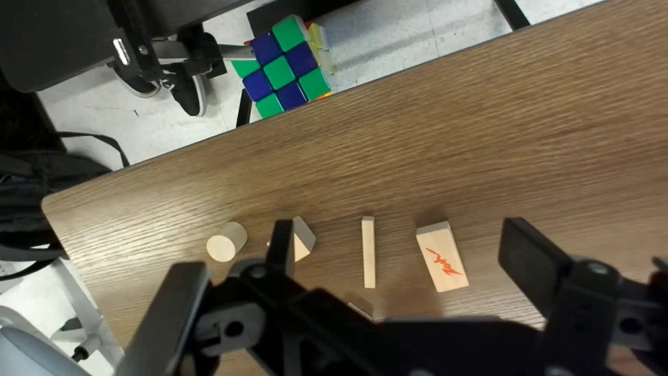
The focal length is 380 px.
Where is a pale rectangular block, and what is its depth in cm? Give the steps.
Pixel: (434, 236)
Endpoints: (430, 225), (452, 289)
Size in the image = √((452 − 430)² + (289 − 225)²) = 68 px
Physical size ≈ 6.2 cm
Depth = focal length × physical size / size in the image = 380 × 6.2 / 68 = 34.6 cm
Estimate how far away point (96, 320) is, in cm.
131.1
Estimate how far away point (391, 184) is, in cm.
33.6
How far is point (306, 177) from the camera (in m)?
0.35
